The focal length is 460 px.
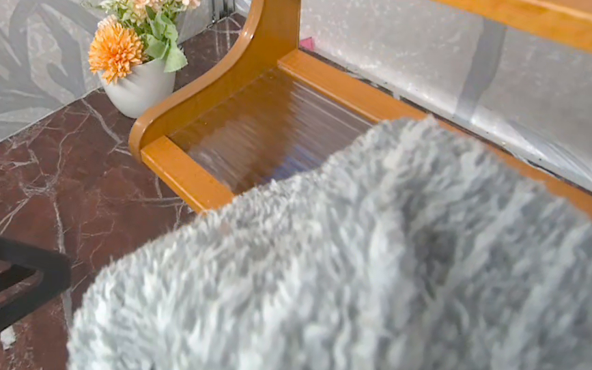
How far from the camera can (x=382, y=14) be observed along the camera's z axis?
572mm

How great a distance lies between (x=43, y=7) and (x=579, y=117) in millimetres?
595

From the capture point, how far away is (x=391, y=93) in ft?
1.886

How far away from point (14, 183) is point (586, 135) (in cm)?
57.5

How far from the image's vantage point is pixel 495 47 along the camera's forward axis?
513 millimetres

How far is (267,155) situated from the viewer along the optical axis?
0.287m

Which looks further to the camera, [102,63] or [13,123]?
[13,123]

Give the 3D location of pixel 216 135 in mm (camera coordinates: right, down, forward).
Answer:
(-52, -30, 292)

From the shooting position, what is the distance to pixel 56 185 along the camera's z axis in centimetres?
45.7

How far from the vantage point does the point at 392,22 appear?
1.870ft

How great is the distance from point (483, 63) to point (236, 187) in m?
0.366

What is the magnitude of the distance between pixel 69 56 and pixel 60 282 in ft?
1.539

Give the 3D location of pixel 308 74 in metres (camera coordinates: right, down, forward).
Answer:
(0.007, -0.074, 0.333)

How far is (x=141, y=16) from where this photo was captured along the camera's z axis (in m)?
0.447

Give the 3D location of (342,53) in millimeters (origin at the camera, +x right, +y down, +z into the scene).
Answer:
(58, -167, 636)

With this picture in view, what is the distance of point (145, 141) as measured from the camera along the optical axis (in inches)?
10.84

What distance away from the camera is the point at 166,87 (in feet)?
1.664

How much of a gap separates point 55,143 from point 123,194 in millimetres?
124

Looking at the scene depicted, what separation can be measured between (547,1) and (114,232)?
1.276 feet

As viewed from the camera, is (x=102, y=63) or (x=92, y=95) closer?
(x=102, y=63)
